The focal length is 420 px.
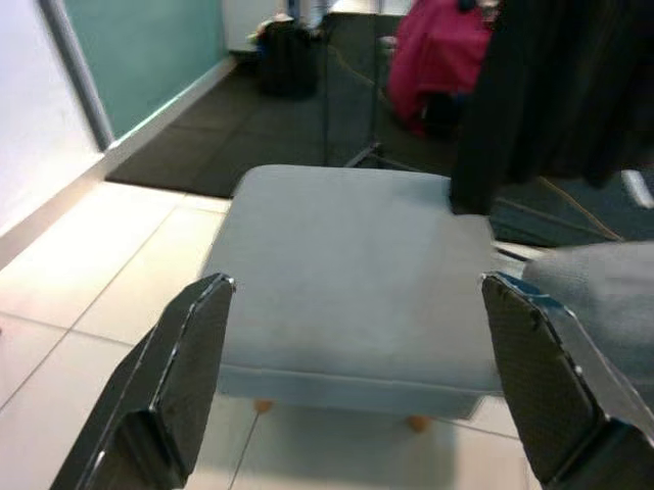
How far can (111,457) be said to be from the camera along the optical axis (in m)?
0.06

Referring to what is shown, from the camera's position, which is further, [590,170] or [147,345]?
[590,170]

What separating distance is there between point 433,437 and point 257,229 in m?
0.56

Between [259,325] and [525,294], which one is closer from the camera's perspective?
[525,294]

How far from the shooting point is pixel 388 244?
768 mm

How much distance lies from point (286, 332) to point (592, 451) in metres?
0.58

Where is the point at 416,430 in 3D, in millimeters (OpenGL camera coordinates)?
(180, -386, -868)

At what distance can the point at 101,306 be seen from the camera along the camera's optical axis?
1.12 meters

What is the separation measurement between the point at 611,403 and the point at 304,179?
0.91 meters

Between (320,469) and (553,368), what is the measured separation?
0.87 meters

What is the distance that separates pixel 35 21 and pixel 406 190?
1.14 metres

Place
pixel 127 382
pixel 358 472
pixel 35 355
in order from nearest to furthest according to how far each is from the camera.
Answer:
pixel 127 382 → pixel 358 472 → pixel 35 355

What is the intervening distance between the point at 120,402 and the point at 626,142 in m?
0.92

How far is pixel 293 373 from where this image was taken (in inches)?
23.76

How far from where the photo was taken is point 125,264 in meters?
1.23

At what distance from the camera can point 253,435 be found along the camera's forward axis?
87.8cm

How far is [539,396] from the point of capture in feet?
0.26

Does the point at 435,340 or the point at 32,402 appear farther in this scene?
the point at 32,402

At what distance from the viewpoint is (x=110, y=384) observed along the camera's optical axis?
72mm

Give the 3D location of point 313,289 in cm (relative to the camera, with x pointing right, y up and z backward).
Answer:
(-2.7, -7.3, -69.0)

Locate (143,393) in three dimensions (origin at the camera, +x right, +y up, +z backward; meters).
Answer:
(-0.030, -0.024, -0.067)

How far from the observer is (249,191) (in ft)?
3.03

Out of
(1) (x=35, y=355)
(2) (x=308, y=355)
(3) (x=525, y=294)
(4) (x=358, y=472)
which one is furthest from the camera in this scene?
(1) (x=35, y=355)
